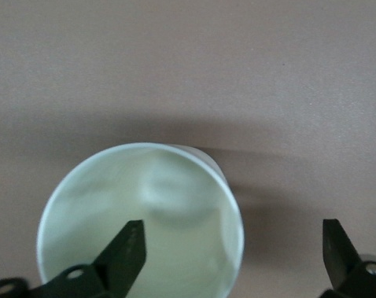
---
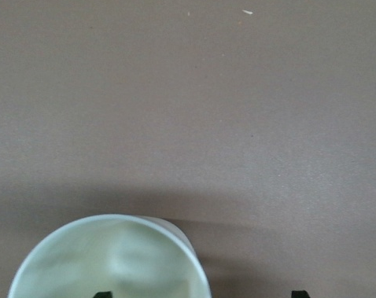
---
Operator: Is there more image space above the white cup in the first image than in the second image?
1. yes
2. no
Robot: 2.
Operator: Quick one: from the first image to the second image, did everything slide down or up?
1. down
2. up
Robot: 1.
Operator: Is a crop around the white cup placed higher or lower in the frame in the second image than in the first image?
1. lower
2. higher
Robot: 1.
